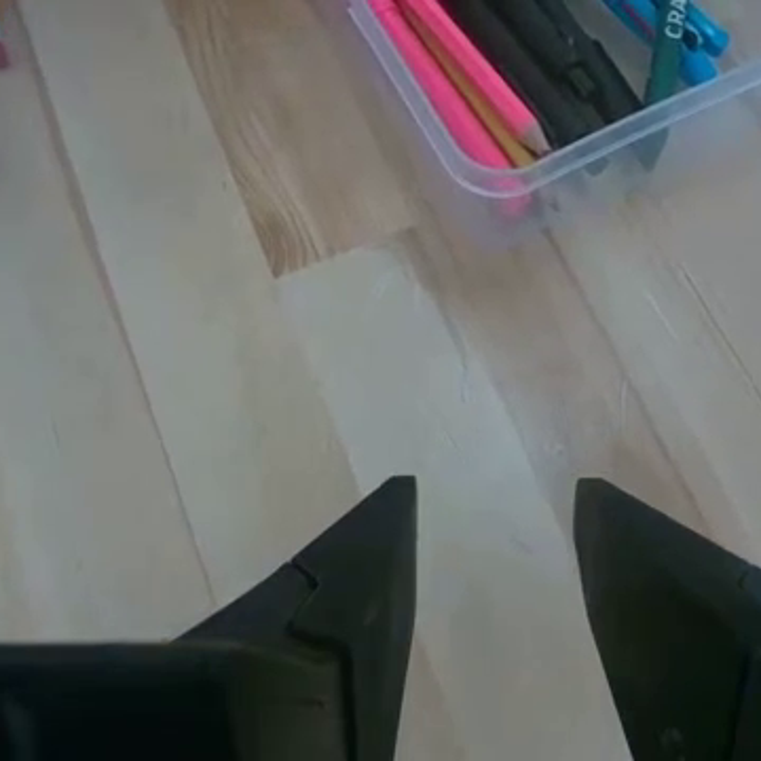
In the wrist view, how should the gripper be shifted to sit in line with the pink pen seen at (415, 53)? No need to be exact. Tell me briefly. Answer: Slide 17 mm left and 77 mm up.
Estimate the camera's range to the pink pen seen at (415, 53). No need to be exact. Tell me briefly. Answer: 205 mm or so.
